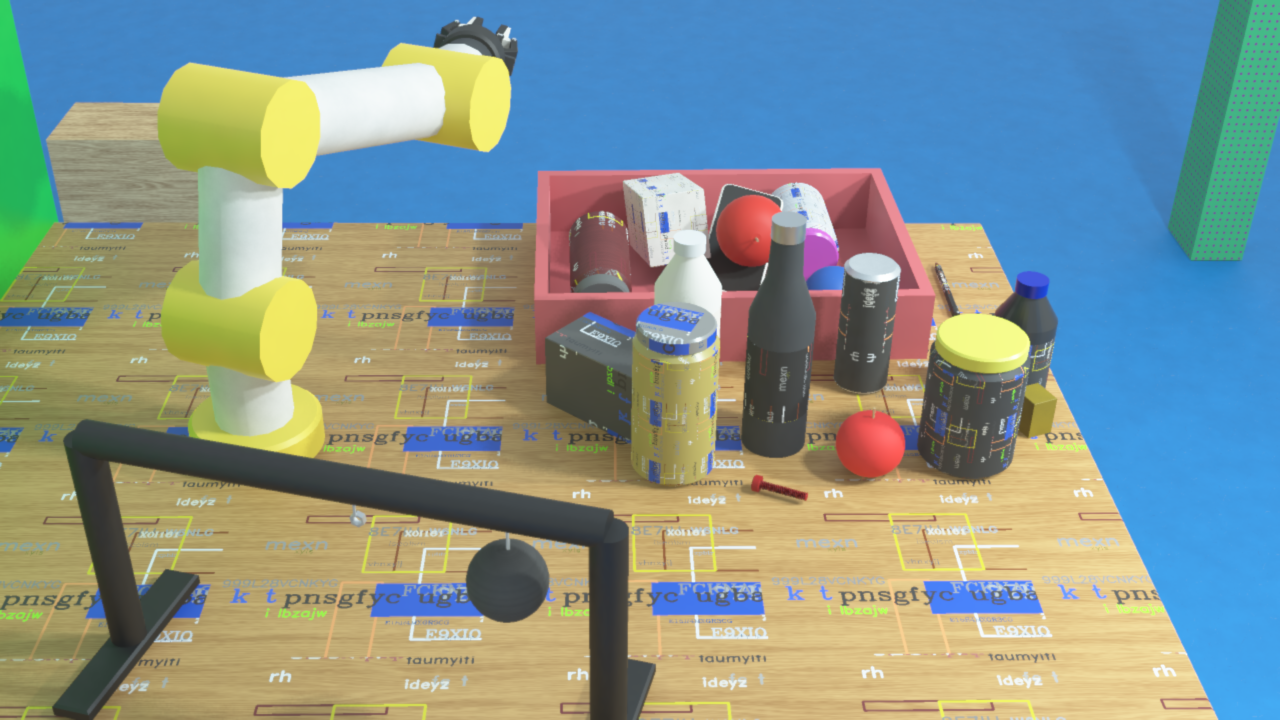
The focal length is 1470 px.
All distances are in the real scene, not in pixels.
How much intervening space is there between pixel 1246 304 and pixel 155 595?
243.4cm

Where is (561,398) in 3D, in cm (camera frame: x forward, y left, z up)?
(141.1, 7.5, -3.7)

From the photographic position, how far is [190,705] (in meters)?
1.086

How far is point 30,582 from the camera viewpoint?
1199 mm

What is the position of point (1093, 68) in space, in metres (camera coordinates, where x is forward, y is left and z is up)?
(4.074, -1.258, 0.808)

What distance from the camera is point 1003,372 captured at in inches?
50.17

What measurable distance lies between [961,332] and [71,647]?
30.82 inches

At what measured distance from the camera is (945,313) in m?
1.586

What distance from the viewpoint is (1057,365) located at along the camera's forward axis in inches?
108.83

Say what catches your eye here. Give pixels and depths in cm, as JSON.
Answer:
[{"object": "can", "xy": [866, 323], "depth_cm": 140.2}, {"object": "block", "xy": [1037, 411], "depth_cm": 137.5}]

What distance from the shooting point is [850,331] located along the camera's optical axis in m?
1.414

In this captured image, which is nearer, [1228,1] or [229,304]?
[229,304]

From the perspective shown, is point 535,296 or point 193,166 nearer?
point 193,166

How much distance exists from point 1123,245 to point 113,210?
6.997ft

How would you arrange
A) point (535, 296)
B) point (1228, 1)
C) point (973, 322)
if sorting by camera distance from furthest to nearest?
point (1228, 1) > point (535, 296) > point (973, 322)

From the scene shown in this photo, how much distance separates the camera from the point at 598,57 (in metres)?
4.099

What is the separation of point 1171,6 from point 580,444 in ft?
12.367

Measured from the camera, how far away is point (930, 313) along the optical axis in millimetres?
1478
